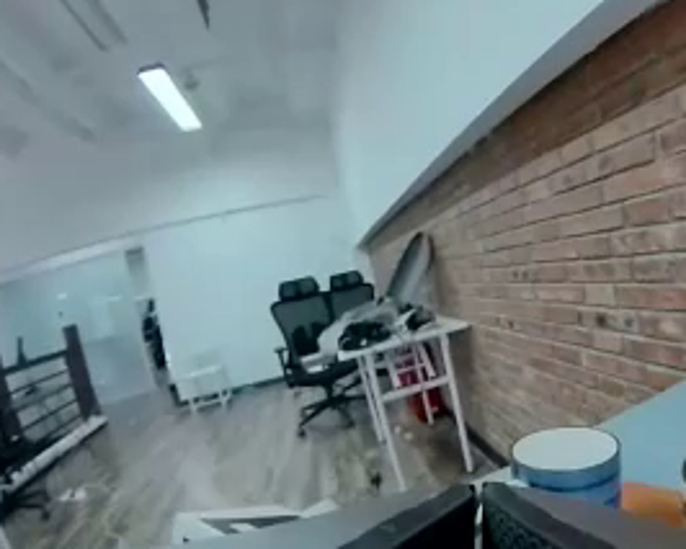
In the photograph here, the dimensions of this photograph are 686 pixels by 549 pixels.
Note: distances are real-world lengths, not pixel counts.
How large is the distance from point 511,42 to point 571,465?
2.741 ft

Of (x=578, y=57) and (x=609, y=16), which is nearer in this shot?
(x=609, y=16)

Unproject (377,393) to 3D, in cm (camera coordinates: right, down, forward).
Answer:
(13.7, 51.7, 167.4)

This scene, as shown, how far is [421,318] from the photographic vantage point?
5.851ft

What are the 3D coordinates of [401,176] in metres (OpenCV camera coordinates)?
(0.263, -0.473, 1.853)

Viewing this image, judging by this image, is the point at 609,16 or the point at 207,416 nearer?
the point at 609,16

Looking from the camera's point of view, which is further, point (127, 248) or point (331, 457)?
point (127, 248)

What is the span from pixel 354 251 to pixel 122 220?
2721mm

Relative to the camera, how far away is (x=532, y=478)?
214mm

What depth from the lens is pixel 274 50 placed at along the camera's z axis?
3293 mm

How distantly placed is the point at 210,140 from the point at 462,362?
3.96 meters

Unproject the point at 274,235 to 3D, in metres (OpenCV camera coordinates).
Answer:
(-0.783, -0.438, 4.616)

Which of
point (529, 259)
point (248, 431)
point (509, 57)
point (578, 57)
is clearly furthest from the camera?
point (248, 431)

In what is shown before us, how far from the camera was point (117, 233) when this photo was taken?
4.57 meters

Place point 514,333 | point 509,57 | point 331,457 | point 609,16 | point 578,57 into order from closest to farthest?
1. point 609,16
2. point 578,57
3. point 509,57
4. point 514,333
5. point 331,457

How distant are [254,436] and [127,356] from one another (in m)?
2.67

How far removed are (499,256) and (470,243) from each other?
0.24 m

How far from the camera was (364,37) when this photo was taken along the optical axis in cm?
212.8

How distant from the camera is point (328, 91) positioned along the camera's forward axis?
163.02 inches

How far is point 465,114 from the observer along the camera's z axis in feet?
3.33

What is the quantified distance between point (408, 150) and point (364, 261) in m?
3.00

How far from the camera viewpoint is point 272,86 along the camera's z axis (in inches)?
153.90

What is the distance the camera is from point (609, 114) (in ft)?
2.05
